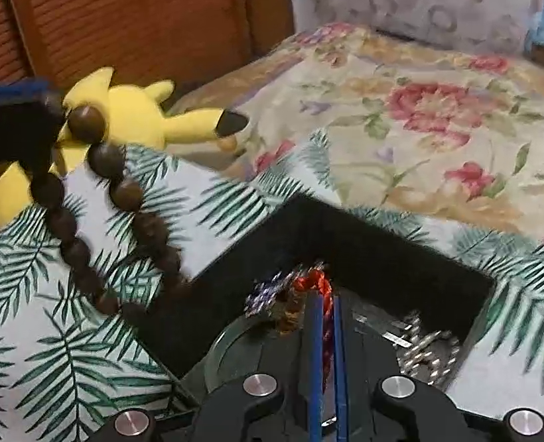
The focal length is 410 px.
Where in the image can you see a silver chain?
(429,348)

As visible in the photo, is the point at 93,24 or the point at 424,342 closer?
the point at 424,342

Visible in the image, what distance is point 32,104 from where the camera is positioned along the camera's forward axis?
96mm

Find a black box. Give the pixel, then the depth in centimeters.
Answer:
[383, 248], 21.1 centimeters

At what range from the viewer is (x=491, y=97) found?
932mm

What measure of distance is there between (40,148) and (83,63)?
0.972 m

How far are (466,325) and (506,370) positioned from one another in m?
0.038

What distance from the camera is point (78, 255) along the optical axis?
0.132m

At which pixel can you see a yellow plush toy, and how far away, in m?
[129,116], 0.706 m

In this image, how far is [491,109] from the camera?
2.911ft

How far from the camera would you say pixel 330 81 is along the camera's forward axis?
43.65 inches

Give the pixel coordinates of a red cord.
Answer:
(324, 288)

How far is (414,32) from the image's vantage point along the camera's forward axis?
72.39 inches

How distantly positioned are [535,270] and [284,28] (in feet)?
6.842

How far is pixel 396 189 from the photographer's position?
0.719 m

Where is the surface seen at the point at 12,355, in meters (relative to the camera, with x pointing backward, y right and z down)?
(-0.258, -0.204, 0.104)

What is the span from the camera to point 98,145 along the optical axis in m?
0.112

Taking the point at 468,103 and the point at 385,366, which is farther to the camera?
the point at 468,103

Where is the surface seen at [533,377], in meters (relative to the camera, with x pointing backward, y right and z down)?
(-0.179, 0.139, 0.089)

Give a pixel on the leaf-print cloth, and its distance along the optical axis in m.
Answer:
(18, 353), 0.259 m

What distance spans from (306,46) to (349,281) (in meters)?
1.179

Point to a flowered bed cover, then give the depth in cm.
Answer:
(462, 134), 83.3 cm
